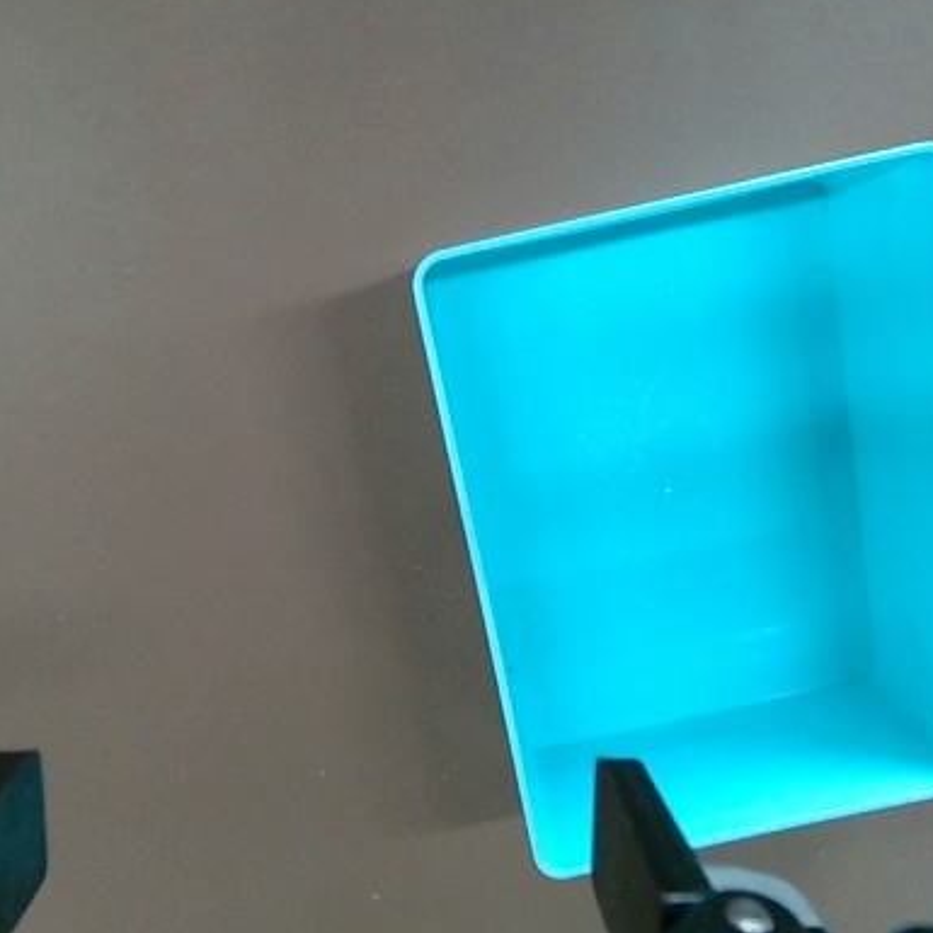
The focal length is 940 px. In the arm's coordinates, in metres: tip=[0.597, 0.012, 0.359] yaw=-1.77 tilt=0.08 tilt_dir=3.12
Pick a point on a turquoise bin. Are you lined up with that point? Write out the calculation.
Turquoise bin: at (708, 391)
Spot straight below the gripper: (352, 417)
Offset right in the image ≈ 0.198 m
Offset up in the image ≈ 0.010 m
Image right, in the arm's axes = (cos(yaw), sin(yaw)) = (cos(-1.77), sin(-1.77)) = (-0.198, -0.980)
Image up, in the arm's axes = (-sin(yaw), cos(yaw)) = (0.980, -0.198)
Move = offset right · image right + offset up · image up = 0.198 · (-0.198, -0.980) + 0.010 · (0.980, -0.198) = (-0.029, -0.196) m
Target = tip + move = (0.597, 0.012) + (-0.029, -0.196) = (0.568, -0.184) m
Length of the move = √((-0.029)² + (-0.196)²) = 0.198 m
Lined up (within 0.02 m)? 0.198 ≥ 0.02, so no
